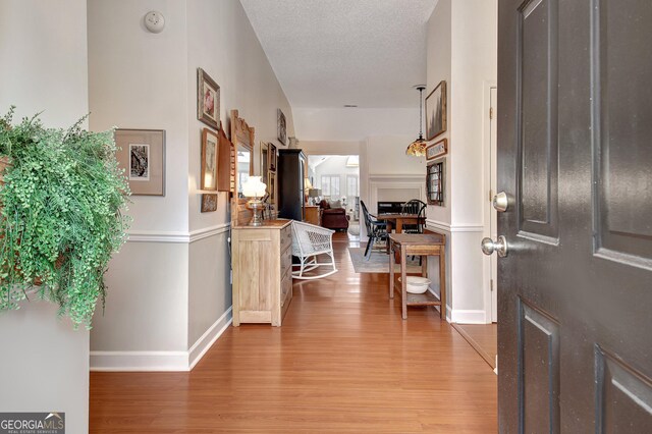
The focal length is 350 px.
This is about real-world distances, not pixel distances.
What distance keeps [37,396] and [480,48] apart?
368cm

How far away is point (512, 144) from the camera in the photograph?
3.25 feet

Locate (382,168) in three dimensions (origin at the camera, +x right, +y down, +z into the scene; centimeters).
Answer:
(140, -120, 867)

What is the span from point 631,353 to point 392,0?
3.70 metres

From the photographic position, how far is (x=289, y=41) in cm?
431

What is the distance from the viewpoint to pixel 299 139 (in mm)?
8000

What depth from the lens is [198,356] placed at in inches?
96.1

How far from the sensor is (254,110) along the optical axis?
4043mm

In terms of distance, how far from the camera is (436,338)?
2.79 meters

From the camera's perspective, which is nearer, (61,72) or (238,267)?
(61,72)

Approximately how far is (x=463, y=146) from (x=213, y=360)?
2.70 metres

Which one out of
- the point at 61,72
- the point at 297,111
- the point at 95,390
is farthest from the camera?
the point at 297,111

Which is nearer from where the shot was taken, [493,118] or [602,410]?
[602,410]

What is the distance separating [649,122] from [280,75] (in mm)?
5585

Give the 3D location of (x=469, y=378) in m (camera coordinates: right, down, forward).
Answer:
(0.88, 1.00, 2.16)

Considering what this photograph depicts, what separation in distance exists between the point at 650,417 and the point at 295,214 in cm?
493

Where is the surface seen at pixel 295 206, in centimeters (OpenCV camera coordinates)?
(-46, -16, 536)

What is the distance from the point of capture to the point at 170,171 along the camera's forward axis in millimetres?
2299

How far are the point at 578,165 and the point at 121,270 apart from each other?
2.51 meters

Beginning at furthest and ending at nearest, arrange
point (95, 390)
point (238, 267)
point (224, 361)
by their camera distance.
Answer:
point (238, 267)
point (224, 361)
point (95, 390)

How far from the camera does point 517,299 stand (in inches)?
38.2

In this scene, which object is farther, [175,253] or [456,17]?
[456,17]

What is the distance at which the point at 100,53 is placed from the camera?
2.28 metres
